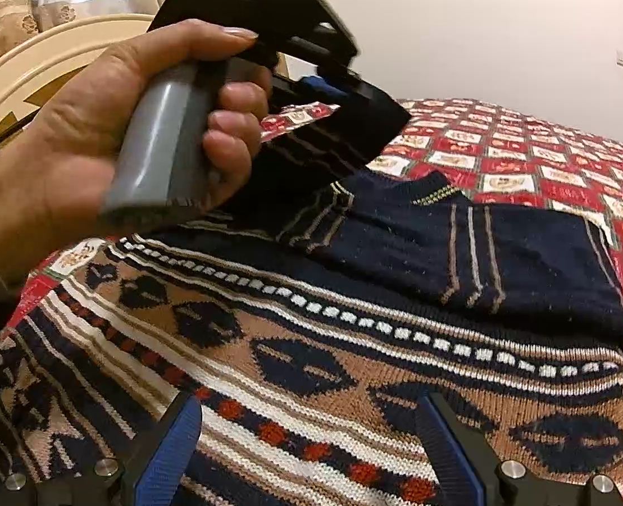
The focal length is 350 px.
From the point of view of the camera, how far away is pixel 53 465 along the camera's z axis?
127 millimetres

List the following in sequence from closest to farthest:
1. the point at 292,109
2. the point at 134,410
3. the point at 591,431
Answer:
the point at 591,431, the point at 134,410, the point at 292,109

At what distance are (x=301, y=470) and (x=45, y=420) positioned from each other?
0.170 m

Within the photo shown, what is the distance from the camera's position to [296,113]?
3.320 ft

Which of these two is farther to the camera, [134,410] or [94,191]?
[134,410]

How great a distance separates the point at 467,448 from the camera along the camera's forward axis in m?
0.072

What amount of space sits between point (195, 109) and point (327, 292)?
0.157 metres

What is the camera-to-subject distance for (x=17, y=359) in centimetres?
20.1

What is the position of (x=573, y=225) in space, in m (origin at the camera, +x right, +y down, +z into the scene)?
(0.248, -0.037, 0.259)

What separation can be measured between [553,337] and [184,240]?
331 millimetres

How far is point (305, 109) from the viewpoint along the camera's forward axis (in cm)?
110.0

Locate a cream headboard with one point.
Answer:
(0, 82)

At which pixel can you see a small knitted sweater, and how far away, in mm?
(332, 368), 186 mm

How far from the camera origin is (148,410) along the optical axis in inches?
6.45

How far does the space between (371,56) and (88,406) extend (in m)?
2.129

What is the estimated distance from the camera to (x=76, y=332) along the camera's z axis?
0.736ft

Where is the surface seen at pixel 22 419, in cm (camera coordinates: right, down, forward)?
(-19.8, 10.3, 15.1)

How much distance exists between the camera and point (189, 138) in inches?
5.36

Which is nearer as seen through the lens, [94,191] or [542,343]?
[94,191]
